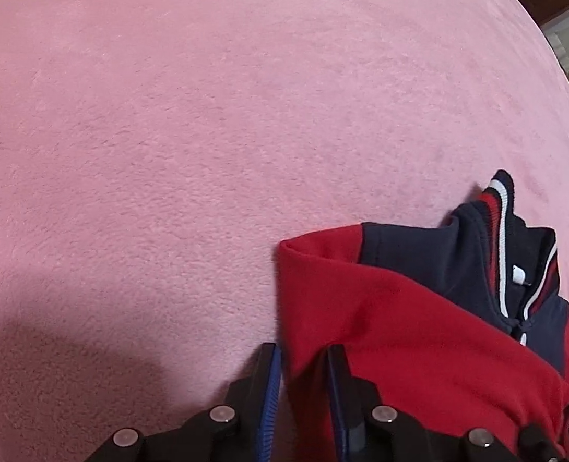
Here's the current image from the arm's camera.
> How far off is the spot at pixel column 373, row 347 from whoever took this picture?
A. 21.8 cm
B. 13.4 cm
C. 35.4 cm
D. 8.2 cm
B.
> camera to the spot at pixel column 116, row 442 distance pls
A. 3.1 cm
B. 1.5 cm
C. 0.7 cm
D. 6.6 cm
D.
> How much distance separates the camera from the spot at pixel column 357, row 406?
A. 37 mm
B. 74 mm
B.
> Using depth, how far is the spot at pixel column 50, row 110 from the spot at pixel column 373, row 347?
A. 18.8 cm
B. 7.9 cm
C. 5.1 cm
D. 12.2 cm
A.
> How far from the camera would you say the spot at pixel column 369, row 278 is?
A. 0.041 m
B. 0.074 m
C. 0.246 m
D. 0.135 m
D.
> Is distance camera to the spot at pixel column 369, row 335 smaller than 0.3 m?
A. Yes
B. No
A.
